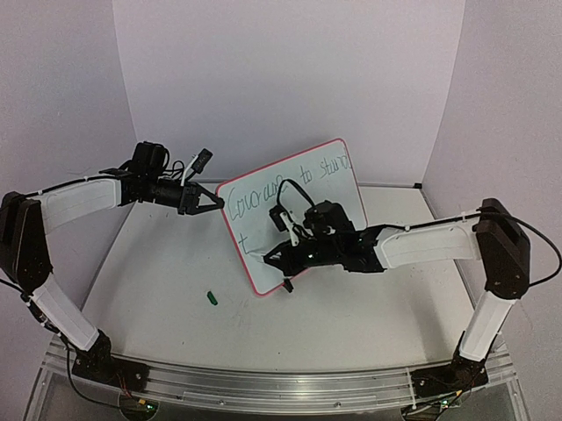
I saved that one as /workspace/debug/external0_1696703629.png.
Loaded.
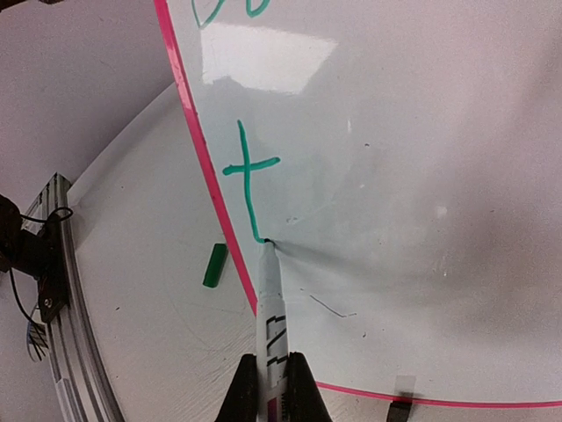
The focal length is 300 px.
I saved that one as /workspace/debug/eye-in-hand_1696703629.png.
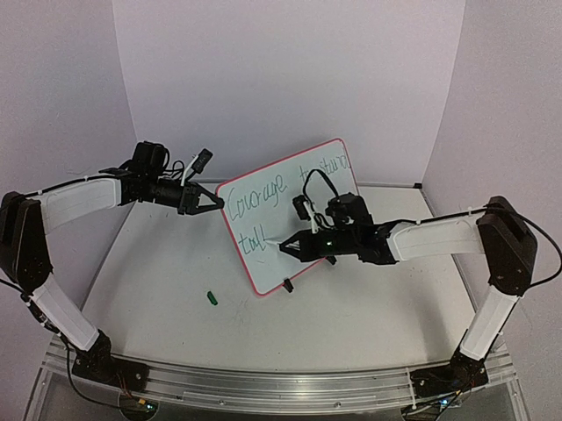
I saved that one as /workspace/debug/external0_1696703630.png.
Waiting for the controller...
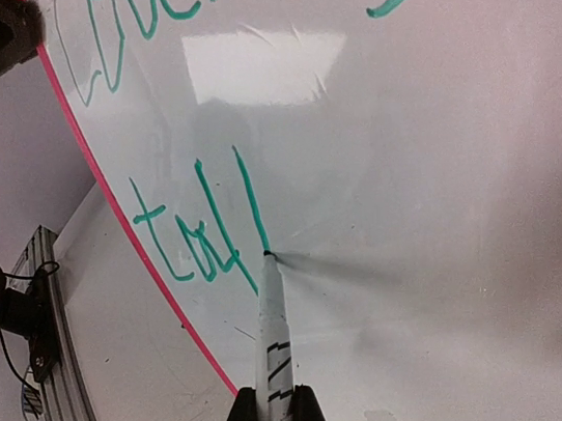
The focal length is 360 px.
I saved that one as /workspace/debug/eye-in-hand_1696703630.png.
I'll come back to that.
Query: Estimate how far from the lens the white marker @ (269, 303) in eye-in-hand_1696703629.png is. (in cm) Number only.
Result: 9.9
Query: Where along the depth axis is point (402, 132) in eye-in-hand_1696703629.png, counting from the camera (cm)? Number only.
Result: 8.6
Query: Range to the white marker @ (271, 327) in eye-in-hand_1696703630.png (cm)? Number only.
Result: 10.0
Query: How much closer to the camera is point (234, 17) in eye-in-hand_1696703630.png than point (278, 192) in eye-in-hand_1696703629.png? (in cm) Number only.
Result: 2.3
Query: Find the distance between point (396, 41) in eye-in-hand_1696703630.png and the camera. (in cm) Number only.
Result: 8.0
